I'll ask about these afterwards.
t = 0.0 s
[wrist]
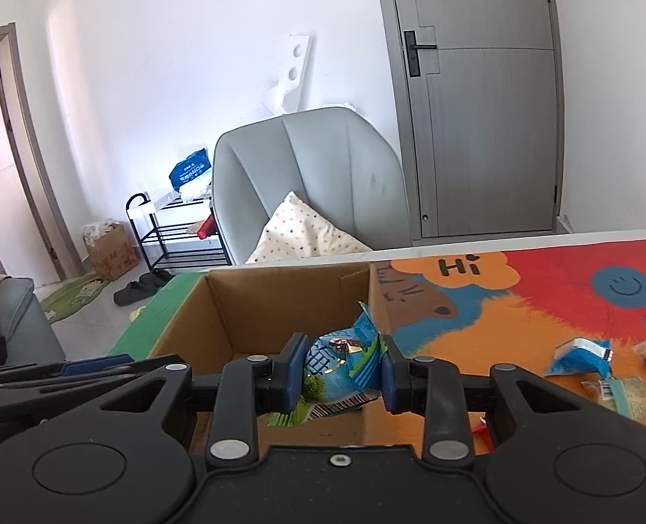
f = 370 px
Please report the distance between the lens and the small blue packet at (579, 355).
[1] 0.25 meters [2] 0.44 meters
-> [1]
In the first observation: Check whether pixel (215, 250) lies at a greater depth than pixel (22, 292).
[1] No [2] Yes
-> [2]
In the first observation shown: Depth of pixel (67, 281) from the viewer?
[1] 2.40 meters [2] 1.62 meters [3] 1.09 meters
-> [1]
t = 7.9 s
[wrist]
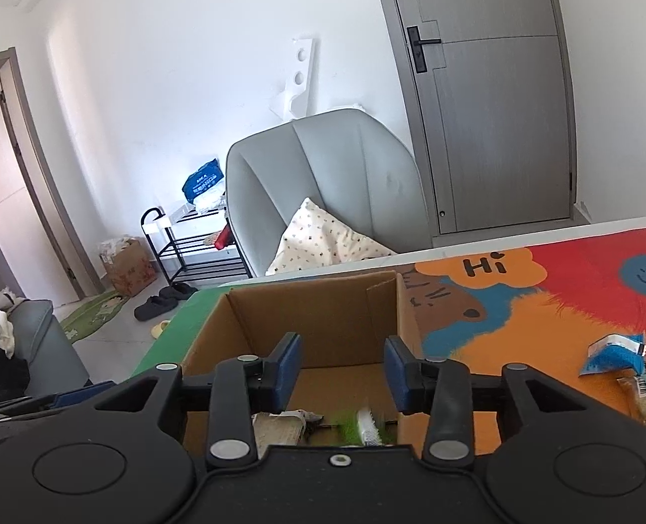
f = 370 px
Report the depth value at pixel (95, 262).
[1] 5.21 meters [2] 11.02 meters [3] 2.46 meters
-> [3]
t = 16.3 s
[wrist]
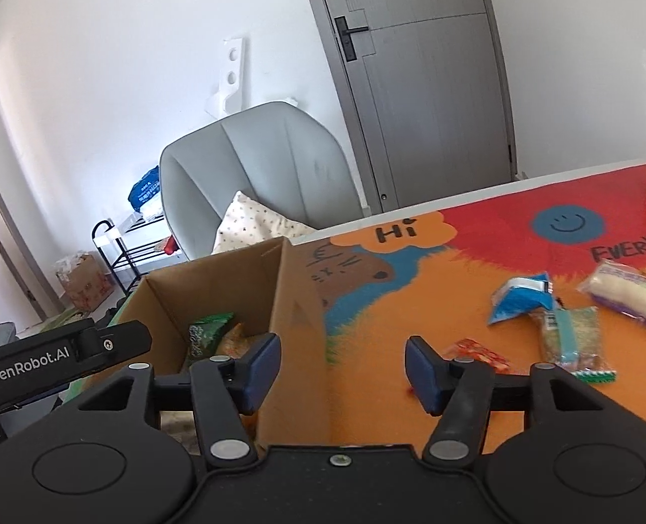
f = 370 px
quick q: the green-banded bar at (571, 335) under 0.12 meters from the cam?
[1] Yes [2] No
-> [2]
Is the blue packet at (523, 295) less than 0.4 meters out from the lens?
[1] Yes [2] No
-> [1]
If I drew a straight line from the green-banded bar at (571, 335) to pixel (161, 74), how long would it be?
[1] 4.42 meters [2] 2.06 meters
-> [2]
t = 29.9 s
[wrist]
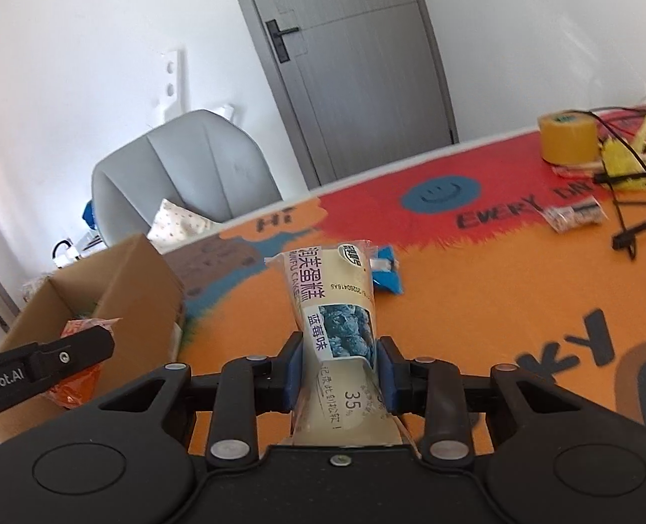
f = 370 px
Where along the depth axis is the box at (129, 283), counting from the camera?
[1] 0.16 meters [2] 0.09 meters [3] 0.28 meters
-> [3]
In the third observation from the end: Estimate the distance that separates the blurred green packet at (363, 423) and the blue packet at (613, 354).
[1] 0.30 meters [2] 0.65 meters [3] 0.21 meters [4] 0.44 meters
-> [3]
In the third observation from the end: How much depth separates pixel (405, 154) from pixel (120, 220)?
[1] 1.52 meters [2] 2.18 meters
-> [1]
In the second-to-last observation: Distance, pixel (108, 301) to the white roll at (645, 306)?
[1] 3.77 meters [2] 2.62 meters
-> [2]
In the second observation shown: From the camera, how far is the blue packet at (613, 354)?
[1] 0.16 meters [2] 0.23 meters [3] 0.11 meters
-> [2]
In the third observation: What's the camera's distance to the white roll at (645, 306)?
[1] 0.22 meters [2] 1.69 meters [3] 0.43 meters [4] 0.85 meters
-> [1]
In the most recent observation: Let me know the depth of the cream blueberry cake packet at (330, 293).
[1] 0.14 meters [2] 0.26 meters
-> [1]
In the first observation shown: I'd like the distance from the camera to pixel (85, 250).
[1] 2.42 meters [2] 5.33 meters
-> [1]
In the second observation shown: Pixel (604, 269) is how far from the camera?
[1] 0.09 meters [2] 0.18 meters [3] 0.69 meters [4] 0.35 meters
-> [4]
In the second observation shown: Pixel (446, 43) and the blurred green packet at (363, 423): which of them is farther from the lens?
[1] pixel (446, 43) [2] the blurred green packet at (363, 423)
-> [1]
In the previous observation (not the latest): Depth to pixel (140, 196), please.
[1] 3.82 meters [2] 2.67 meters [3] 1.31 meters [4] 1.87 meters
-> [4]
